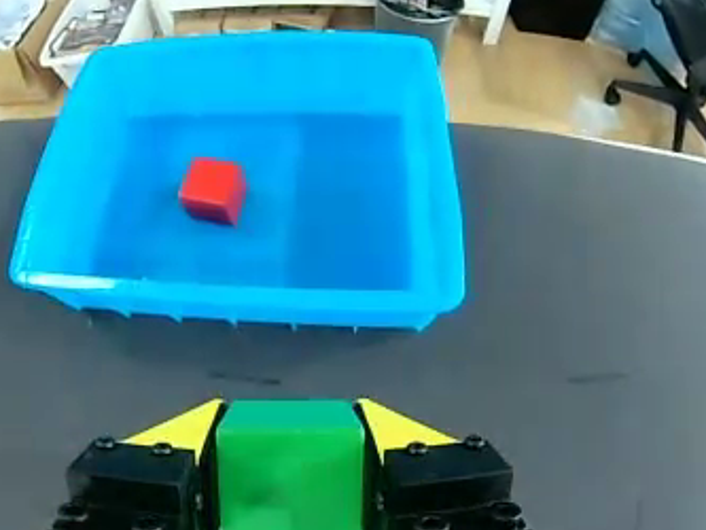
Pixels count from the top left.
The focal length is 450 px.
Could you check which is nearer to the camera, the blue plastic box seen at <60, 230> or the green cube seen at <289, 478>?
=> The closer one is the green cube.
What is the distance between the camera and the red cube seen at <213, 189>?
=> It's 24.3 cm away.
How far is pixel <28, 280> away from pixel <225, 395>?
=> Best guess: 12.2 cm.
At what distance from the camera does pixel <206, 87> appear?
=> Estimated at 27.4 cm.
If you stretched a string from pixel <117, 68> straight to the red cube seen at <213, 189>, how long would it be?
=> Just about 11.6 cm.
